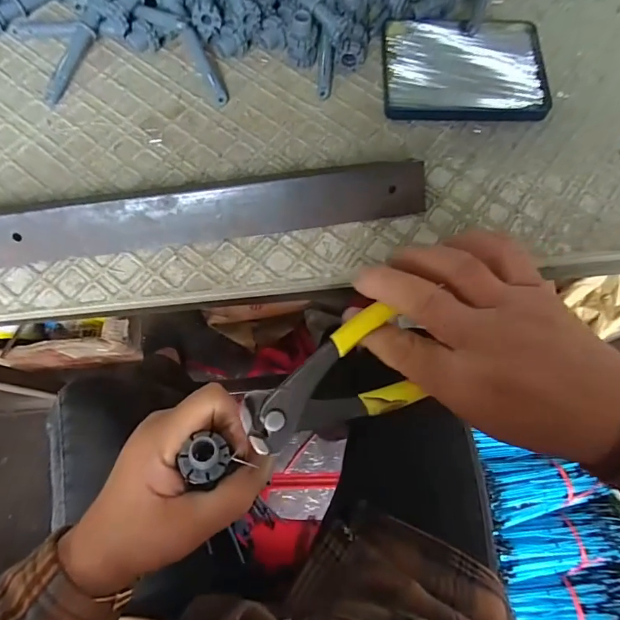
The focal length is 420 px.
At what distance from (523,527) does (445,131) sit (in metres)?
0.830

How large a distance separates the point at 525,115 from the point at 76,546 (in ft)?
1.374

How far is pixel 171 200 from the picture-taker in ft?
0.931

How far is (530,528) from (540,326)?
0.846 meters

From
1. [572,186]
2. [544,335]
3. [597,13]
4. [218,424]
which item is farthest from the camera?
[597,13]

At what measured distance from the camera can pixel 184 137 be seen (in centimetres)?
32.8

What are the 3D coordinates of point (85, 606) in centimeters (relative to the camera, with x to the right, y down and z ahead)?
(-11.5, 15.2, 21.7)

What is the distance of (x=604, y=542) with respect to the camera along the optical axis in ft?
2.786

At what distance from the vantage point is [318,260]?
300mm

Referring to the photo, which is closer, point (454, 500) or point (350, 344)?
point (350, 344)

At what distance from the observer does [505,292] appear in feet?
0.662

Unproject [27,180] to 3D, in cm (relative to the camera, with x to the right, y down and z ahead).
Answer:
(-21.0, -9.6, 31.7)

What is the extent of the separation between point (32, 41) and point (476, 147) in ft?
1.232

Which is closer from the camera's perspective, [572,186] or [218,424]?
[218,424]

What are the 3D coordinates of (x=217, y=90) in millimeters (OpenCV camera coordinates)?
(-72, -172, 332)

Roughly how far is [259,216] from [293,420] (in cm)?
15.0

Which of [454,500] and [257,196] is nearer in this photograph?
[257,196]

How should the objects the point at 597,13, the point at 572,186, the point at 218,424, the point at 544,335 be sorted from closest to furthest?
the point at 544,335, the point at 218,424, the point at 572,186, the point at 597,13

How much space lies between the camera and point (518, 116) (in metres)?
0.335

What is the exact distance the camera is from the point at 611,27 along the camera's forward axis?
0.367 meters

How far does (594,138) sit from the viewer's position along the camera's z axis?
33.4 cm

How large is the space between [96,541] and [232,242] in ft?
0.644

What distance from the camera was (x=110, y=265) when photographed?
29.6cm
